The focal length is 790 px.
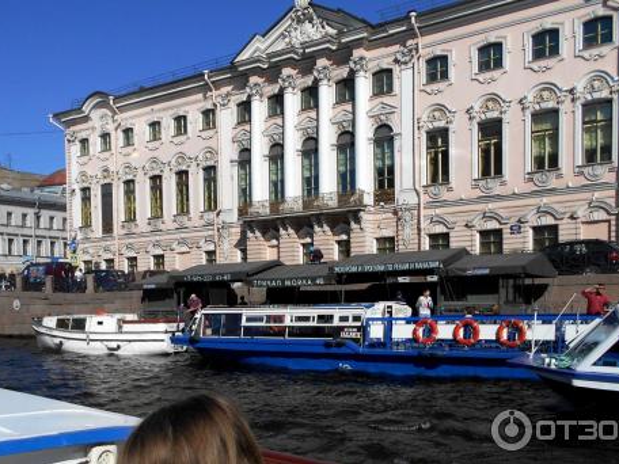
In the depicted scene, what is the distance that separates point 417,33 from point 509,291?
469 inches

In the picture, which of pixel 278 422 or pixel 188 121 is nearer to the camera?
pixel 278 422

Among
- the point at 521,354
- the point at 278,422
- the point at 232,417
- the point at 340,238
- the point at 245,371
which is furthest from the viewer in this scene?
the point at 340,238

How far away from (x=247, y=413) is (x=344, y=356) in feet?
18.5

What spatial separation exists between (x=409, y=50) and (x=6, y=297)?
22.3m

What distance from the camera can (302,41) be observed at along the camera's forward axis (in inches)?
1446

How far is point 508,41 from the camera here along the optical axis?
30694 millimetres

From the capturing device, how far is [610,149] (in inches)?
1118

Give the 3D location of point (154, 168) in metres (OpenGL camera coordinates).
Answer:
(-8.51, 3.46, -43.27)

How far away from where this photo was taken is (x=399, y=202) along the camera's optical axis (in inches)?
1319

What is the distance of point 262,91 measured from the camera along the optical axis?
3852cm

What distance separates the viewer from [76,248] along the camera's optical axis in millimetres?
47114

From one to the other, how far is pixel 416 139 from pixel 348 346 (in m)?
15.2

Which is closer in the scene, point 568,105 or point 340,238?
point 568,105

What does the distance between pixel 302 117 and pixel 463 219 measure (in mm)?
9527

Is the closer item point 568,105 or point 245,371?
point 245,371

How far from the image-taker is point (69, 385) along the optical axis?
63.1ft

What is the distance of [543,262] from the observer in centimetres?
2529

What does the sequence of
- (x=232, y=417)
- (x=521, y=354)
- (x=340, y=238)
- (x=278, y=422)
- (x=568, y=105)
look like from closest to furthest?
(x=232, y=417) < (x=278, y=422) < (x=521, y=354) < (x=568, y=105) < (x=340, y=238)

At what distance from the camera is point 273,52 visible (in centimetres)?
3744

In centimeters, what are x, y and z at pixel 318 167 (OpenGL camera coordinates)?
(40, 293, -3615)

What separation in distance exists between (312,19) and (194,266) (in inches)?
502

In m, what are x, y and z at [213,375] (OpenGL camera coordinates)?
(-2.55, -3.81, -21.07)
